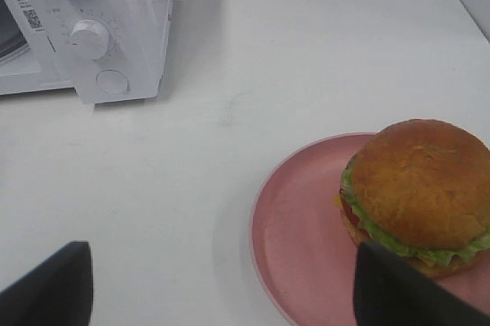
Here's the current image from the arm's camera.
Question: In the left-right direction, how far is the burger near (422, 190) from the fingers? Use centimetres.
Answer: 13.7 cm to the right

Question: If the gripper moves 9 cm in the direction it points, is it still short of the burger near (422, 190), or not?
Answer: Yep

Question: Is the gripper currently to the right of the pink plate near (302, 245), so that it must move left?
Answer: Nope

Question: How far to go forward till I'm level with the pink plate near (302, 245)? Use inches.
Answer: Approximately 9.1 in

